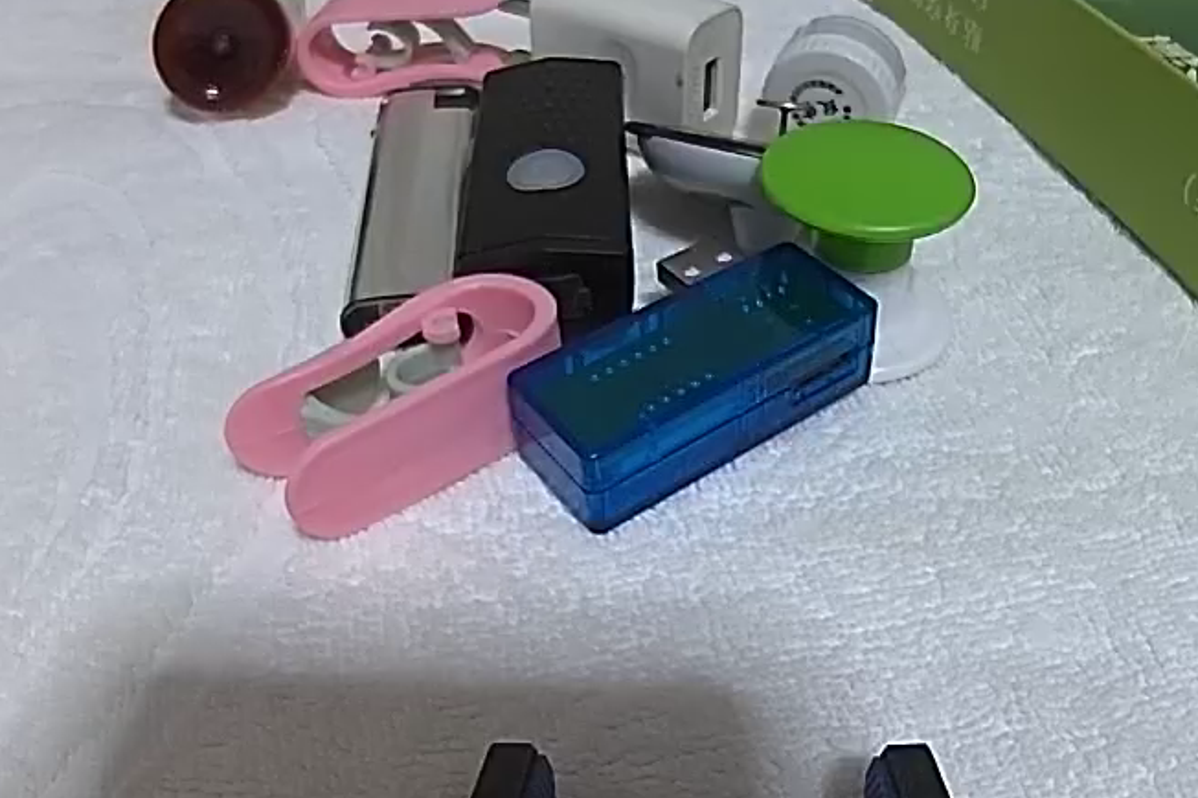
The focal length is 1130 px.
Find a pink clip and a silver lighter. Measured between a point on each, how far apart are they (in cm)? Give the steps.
Pink clip: pixel (394, 429), depth ≈ 14.5 cm
Silver lighter: pixel (406, 199), depth ≈ 19.0 cm
Offset in the image plane ≈ 4.4 cm
Depth offset = 19.0 − 14.5 = 4.5 cm
Distance = √(offset in the image plane² + depth offset²) = √(4.4² + 4.5²) = 6.3 cm
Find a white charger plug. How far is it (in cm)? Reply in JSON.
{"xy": [642, 61], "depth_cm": 20.6}
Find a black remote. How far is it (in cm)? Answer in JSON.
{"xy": [544, 184], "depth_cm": 17.6}
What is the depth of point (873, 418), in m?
0.170
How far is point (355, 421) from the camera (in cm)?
14.3
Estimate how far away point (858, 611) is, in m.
0.145
